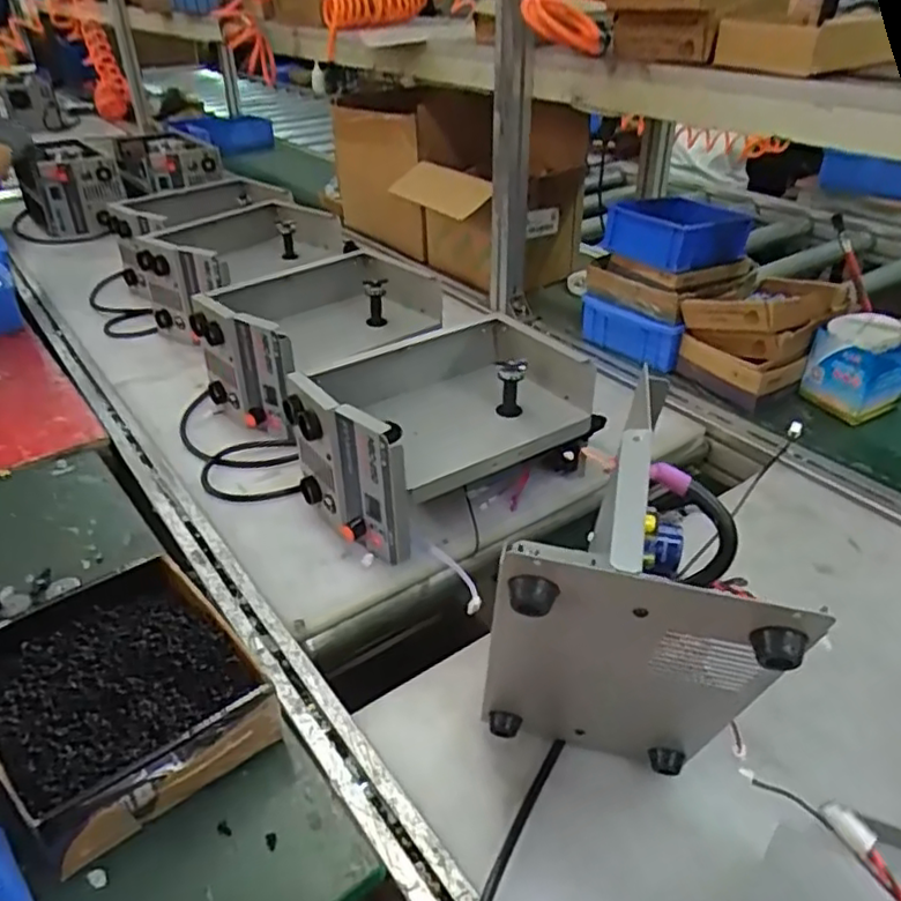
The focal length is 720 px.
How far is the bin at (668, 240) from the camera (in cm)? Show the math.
Endpoints: (606, 220), (745, 250)
Physical size ≈ 20.9 cm
Size in the image = √((745 - 606)² + (250 - 220)²) = 142 px
Distance from the camera = focal length · physical size / size in the image = 720 · 20.9 / 142 = 106.0 cm
